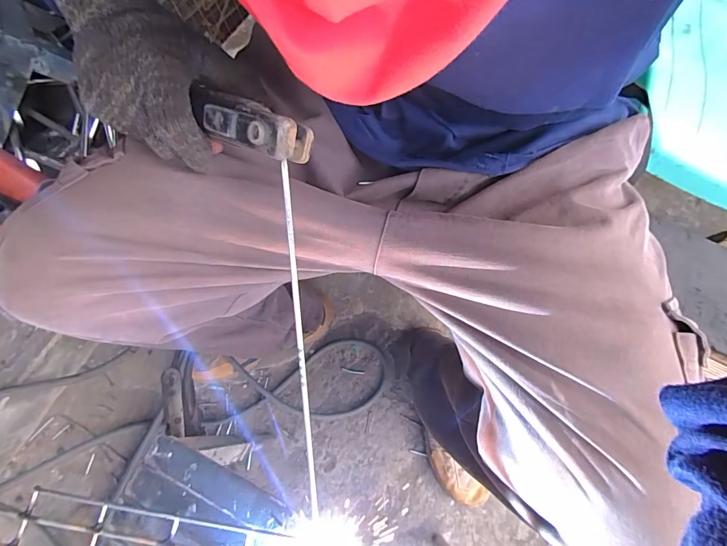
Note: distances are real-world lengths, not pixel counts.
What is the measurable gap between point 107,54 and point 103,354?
63.1cm

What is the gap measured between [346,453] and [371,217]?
0.509m

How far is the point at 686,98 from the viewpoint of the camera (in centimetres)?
47.7

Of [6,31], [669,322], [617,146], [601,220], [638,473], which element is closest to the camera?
[638,473]

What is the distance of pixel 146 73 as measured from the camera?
10.19 inches

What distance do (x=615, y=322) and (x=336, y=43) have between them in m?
0.253

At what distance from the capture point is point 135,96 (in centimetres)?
26.7

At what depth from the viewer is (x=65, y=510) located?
64.0cm

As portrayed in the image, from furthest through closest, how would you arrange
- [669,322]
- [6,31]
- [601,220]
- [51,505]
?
[6,31]
[51,505]
[601,220]
[669,322]

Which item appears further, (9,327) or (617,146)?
(9,327)

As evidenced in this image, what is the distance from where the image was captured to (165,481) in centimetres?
30.8

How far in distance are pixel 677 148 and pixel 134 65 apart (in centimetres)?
55.8

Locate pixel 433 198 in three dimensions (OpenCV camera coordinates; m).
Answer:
(0.063, -0.068, 0.356)

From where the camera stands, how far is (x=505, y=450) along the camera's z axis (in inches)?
11.97

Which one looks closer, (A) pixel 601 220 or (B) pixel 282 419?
(A) pixel 601 220

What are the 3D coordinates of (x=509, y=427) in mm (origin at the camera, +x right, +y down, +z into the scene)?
(112, 118, 300)

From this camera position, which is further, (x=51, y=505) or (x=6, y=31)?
(x=6, y=31)

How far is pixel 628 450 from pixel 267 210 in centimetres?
28.9

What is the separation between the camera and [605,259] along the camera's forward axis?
28.8 centimetres

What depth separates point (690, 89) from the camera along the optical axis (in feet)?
1.573

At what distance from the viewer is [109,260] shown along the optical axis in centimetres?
28.1

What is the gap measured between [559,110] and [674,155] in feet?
0.929

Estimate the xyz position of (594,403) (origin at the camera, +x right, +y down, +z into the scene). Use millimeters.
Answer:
(149, 85, 254)
